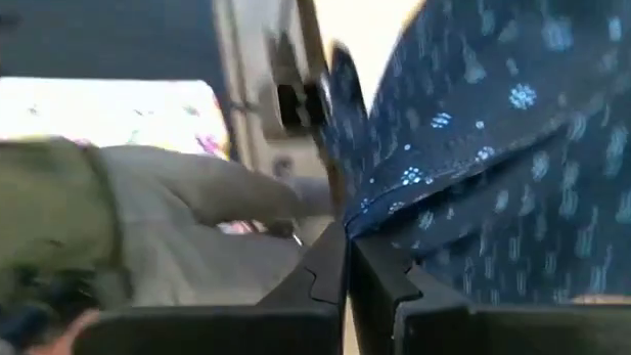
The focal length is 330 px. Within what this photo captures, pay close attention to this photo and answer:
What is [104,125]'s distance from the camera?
168.9 cm

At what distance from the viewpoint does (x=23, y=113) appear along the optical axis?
4.981ft

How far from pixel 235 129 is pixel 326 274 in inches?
81.58

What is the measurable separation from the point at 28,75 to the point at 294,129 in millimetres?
1975

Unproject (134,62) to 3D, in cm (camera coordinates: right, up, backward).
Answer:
(-103.4, 65.3, -188.4)

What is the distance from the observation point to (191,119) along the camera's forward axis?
1.938 metres

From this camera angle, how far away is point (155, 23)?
1.988m

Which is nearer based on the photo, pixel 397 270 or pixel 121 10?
pixel 397 270

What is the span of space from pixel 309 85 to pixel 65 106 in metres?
1.851

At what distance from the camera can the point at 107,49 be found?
5.960 ft

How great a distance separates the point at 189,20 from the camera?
6.915ft

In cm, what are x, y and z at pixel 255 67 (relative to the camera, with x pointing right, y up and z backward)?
(-34.6, 63.2, -190.2)

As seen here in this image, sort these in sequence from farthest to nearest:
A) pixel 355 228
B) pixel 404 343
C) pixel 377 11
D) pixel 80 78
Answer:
pixel 80 78, pixel 377 11, pixel 355 228, pixel 404 343

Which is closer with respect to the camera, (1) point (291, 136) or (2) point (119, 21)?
(1) point (291, 136)

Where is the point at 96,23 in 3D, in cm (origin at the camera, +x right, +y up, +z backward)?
(-120.0, 84.6, -180.7)

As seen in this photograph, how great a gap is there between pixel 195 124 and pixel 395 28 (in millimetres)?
1898

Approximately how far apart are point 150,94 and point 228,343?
2.090 metres

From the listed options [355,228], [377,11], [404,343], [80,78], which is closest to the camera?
[404,343]

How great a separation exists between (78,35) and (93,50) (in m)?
0.098

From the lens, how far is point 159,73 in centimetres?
195.6

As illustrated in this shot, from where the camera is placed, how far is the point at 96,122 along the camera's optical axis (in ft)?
5.485

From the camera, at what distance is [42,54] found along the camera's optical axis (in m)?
1.636
